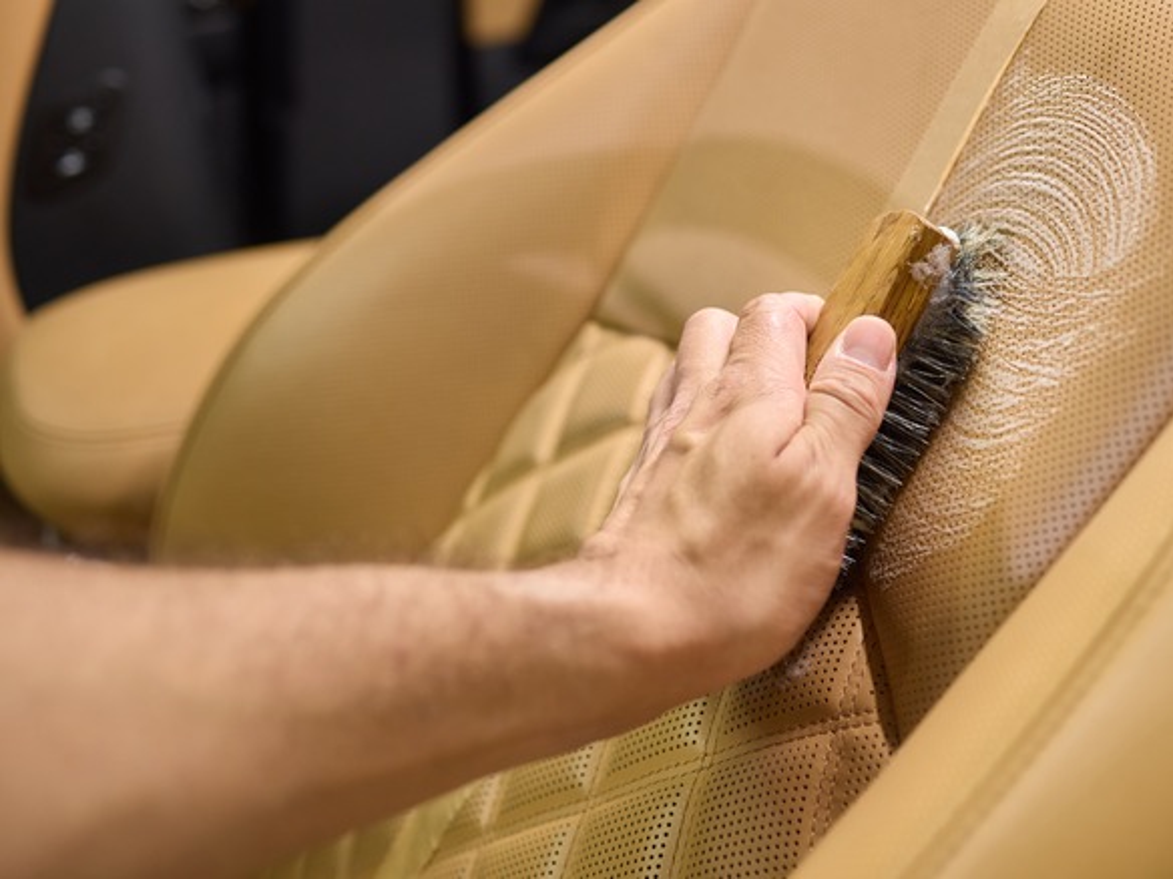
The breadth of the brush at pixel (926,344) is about 50mm.
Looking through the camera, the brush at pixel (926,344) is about 736mm away.
